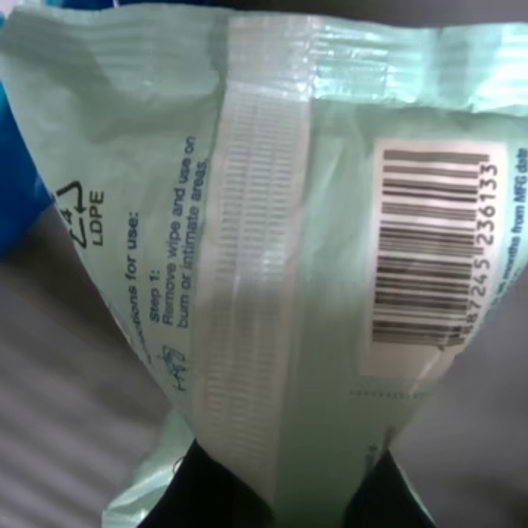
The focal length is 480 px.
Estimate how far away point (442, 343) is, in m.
0.067
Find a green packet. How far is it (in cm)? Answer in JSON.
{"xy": [313, 169], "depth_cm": 7.0}
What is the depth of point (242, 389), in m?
0.068
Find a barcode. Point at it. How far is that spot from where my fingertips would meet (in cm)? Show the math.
Where the fingertips would meet: pixel (276, 434), depth ≈ 9.5 cm
Barcode: pixel (440, 182), depth ≈ 6.8 cm
Forward = object depth - fingertip depth = 6.8 - 9.5 = -2.7 cm
Right of the fingertips ≈ 2.4 cm
Down from the fingertips ≈ -4.6 cm
Straight-line distance = sqrt(forward^2 + right^2 + down^2) = sqrt((-2.7)^2 + 2.4^2 + (-4.6)^2) = 5.8 cm
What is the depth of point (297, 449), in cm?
6.8
